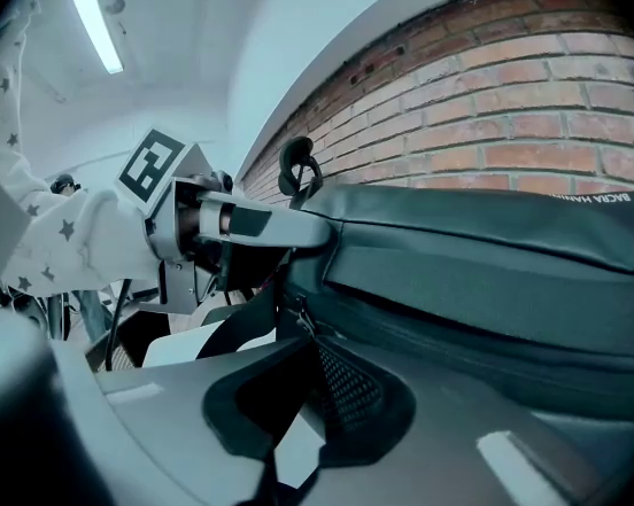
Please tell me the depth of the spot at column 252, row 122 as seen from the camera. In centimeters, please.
99.7 cm.

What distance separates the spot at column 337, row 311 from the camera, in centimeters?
12.5 cm.

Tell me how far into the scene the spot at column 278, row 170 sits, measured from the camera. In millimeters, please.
1115 mm.

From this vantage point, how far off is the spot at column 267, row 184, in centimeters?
137.9 cm.

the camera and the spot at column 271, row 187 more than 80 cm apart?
Yep.

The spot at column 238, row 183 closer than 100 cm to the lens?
Nope.

